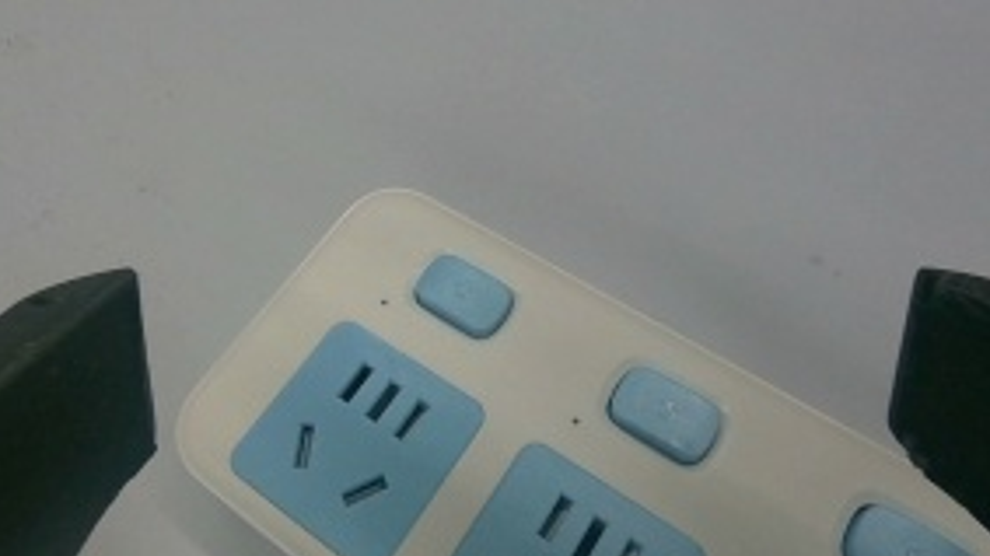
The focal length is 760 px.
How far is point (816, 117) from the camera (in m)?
0.194
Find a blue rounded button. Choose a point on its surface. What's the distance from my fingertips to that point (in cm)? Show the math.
Where the fingertips would meet: pixel (510, 292), depth ≈ 11.2 cm
Blue rounded button: pixel (463, 295), depth ≈ 14.3 cm
Forward = object depth - fingertip depth = 14.3 - 11.2 = 3.1 cm
Right of the fingertips ≈ -0.6 cm
Down from the fingertips ≈ 0.2 cm
Distance = sqrt(forward^2 + right^2 + down^2) = sqrt(3.1^2 + (-0.6)^2 + 0.2^2) = 3.2 cm
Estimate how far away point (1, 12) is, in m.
0.243
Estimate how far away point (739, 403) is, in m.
0.131
